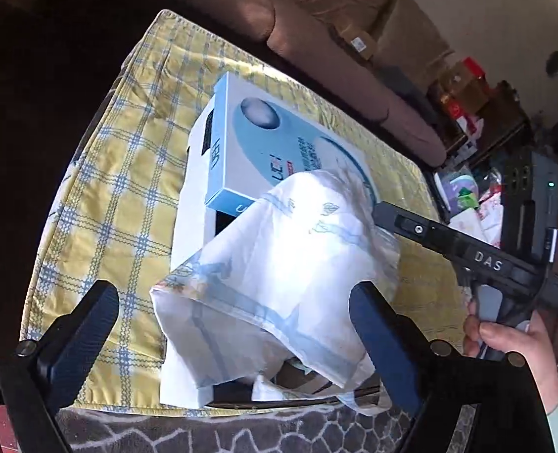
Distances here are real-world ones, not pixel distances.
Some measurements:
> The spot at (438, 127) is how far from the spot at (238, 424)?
190.1 centimeters
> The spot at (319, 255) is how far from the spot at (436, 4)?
226.8 centimeters
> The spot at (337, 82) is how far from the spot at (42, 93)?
101.5 centimeters
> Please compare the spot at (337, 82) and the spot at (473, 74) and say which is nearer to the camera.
the spot at (337, 82)
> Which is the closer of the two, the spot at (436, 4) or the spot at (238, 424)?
the spot at (238, 424)
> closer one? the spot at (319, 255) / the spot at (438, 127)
the spot at (319, 255)
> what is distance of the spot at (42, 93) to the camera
59.7 centimeters
